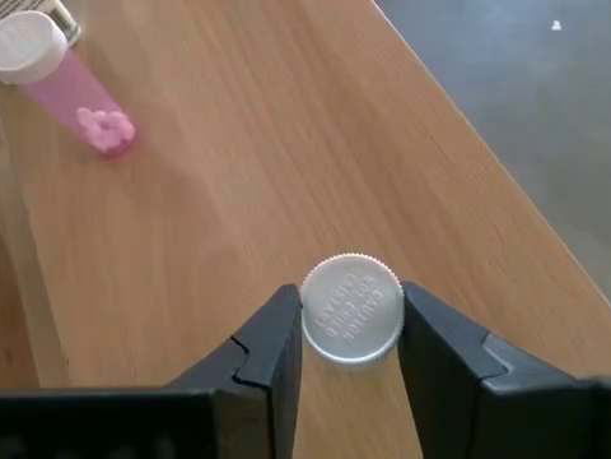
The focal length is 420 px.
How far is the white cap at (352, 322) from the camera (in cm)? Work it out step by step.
Actual span ≈ 2.6 cm
Edge pixels: (352, 254), (352, 364)
Apparent span = 364 - 254 = 110 px
Depth = focal length · actual span / apparent span = 420 · 2.6 / 110 = 9.9 cm
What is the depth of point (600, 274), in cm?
106.7
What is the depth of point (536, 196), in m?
1.15
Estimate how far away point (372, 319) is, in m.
0.10
